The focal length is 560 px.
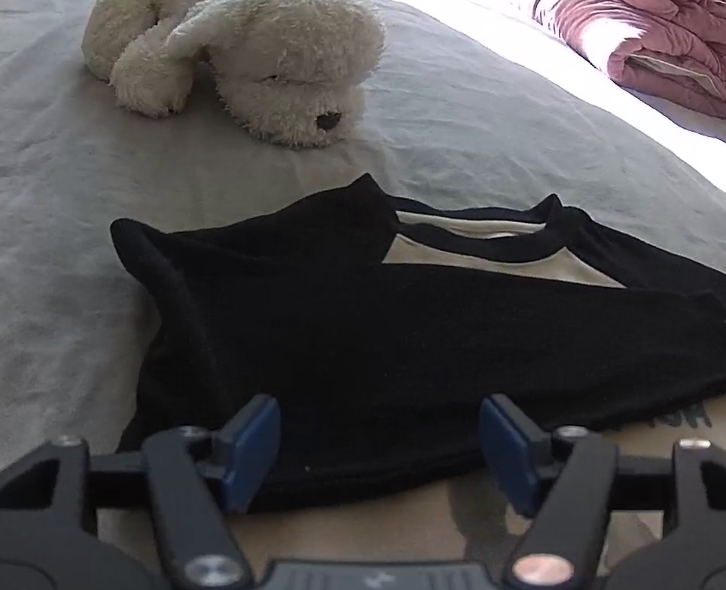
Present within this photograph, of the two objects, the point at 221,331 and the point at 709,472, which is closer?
the point at 709,472

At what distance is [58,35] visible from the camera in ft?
1.514

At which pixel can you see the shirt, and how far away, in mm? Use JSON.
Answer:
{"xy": [424, 339], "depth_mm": 253}

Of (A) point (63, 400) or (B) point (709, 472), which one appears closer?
(B) point (709, 472)

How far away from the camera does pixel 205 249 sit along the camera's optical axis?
258 mm

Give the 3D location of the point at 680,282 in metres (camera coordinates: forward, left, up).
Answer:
(0.368, -0.233, 0.008)

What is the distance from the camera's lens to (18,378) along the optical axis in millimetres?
195

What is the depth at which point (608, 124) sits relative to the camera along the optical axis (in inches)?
24.92

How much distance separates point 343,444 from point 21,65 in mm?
432

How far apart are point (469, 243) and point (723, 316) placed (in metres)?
0.190

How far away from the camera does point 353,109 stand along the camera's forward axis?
15.92 inches

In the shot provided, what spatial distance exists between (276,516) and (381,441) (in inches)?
1.89

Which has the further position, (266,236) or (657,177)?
(657,177)

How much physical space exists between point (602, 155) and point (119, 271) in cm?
48.3

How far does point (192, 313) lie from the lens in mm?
219

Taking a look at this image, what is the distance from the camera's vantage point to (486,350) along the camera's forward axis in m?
0.259

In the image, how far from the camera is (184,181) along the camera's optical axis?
325 millimetres

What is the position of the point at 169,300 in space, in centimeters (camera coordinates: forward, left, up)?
(21.9, 7.8, -0.3)
